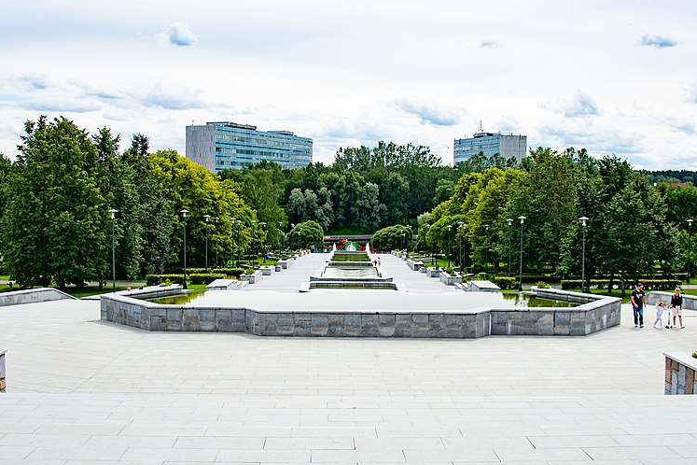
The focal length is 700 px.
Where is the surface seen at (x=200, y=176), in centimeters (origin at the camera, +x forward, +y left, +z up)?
(4601, 971, 369)

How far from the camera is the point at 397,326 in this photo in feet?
52.6

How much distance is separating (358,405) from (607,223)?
84.8 feet

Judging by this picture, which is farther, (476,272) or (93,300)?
(476,272)

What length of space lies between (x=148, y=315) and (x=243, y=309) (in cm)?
250

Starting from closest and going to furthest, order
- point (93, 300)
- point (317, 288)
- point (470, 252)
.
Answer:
1. point (93, 300)
2. point (317, 288)
3. point (470, 252)

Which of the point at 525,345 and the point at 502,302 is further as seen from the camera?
the point at 502,302

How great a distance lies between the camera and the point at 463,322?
52.8ft

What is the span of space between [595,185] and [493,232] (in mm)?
9247

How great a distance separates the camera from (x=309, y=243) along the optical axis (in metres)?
79.9

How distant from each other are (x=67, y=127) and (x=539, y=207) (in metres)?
23.9

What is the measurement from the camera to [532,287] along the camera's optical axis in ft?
114

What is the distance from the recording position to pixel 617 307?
1923 centimetres

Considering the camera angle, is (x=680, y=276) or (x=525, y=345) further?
(x=680, y=276)

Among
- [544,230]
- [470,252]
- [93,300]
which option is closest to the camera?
[93,300]

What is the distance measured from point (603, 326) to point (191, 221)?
29222 mm

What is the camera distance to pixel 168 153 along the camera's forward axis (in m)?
45.5

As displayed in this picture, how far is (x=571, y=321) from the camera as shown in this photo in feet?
56.0

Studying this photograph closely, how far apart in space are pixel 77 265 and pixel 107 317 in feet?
40.3

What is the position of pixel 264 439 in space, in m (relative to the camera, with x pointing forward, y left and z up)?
(6.59, 0.79, -1.96)

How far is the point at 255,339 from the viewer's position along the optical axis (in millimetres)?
15749

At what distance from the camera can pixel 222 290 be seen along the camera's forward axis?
22605mm

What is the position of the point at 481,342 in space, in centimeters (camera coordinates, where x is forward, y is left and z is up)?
(1583, -304, -250)
